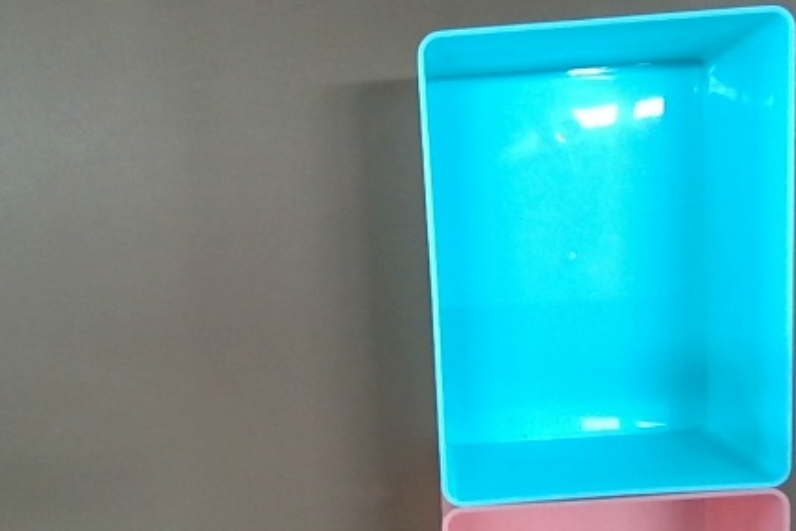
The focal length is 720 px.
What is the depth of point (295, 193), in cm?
57.5
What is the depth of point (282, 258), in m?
0.581
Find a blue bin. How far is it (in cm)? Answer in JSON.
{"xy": [609, 158], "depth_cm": 56.6}
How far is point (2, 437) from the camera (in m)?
0.606
